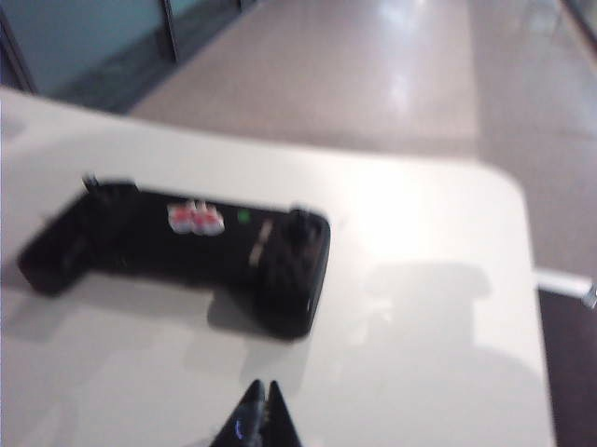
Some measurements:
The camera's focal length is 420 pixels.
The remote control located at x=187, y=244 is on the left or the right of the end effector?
Left, I think.
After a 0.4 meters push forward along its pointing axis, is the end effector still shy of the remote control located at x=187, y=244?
No
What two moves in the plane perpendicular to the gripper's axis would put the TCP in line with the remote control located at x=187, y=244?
Shift 0.085 meters left and 0.103 meters down.
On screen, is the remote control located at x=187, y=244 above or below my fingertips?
The remote control located at x=187, y=244 appears above the fingertips in the image.
